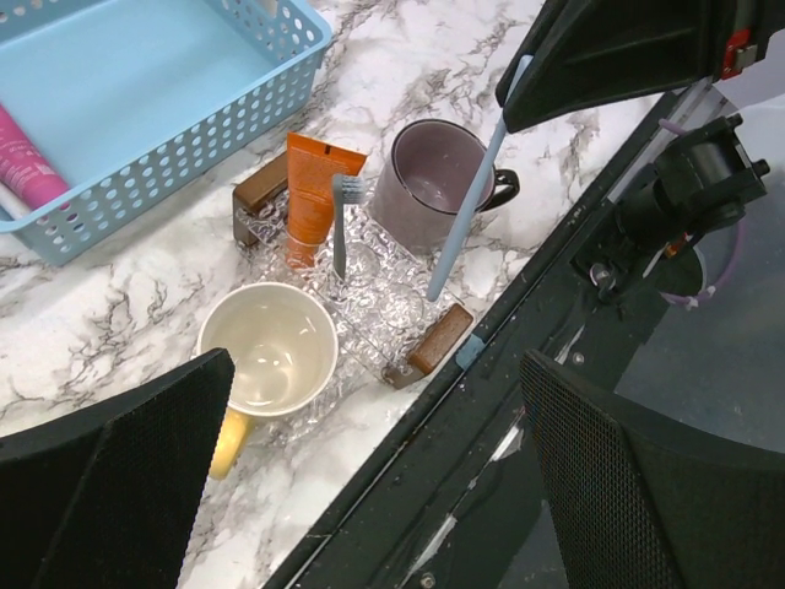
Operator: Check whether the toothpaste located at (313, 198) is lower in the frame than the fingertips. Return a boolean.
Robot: False.
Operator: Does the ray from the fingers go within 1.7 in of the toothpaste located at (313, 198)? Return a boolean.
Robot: false
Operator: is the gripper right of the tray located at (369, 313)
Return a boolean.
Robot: true
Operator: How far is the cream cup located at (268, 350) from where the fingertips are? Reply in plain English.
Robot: My estimate: 9.5 in.
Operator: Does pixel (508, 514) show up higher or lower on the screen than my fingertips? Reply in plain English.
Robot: Pixel (508, 514) is lower in the picture.
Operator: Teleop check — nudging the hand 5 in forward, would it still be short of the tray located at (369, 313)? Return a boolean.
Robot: true
